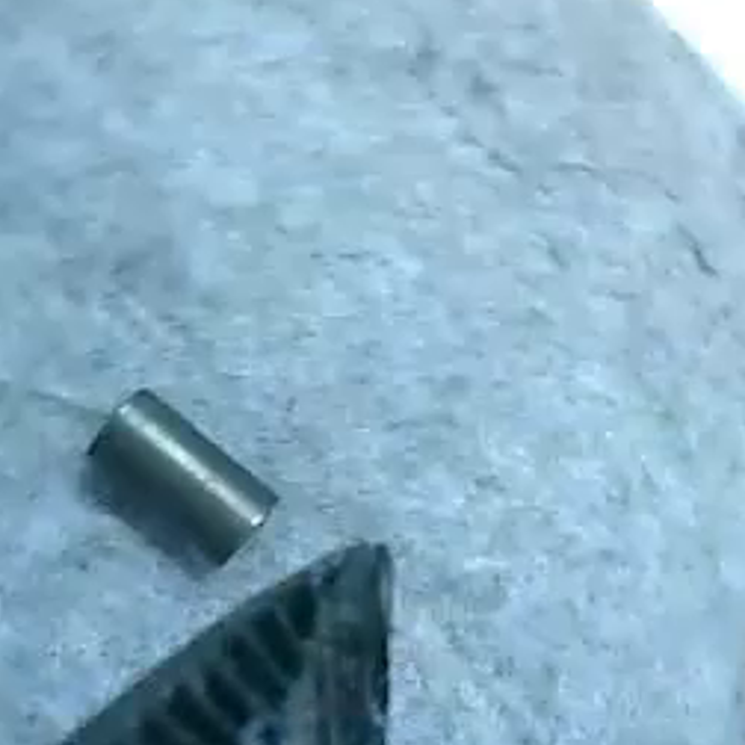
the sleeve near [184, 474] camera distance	10 in
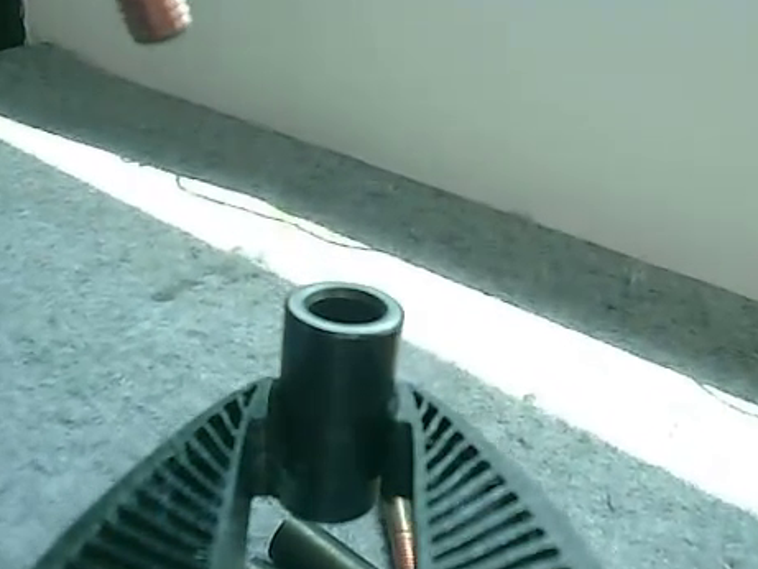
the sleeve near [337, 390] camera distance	5 in
